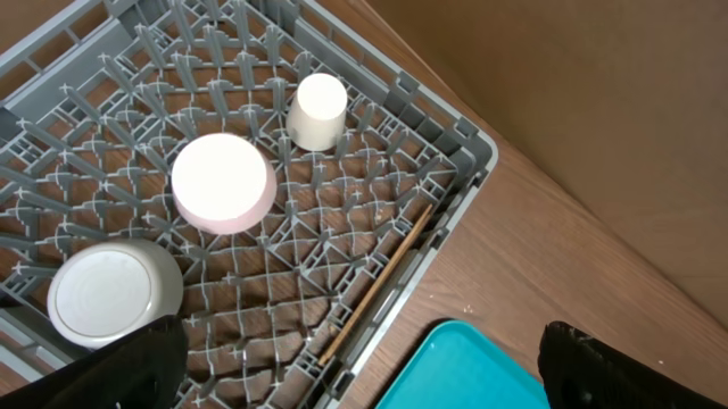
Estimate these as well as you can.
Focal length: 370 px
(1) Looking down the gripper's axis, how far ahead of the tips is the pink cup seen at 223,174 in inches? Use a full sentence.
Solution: The axial distance from the jaws to the pink cup seen at 223,174 is 12.0 inches.
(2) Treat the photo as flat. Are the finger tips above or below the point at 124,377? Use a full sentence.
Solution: In the photo, the finger tips are above the point at 124,377.
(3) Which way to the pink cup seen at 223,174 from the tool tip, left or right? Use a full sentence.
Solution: To bring the tool in line with the pink cup seen at 223,174, nudge it left.
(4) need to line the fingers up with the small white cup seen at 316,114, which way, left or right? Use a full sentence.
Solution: From the hand's current position, the small white cup seen at 316,114 is to the left.
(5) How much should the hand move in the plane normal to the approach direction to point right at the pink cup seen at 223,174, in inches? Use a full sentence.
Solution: The alignment correction needed for the pink cup seen at 223,174 in gripper coordinates is 6.0 inches left and 2.9 inches down.
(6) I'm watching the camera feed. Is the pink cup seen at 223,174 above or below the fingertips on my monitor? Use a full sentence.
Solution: In the picture, the pink cup seen at 223,174 is above the fingertips.
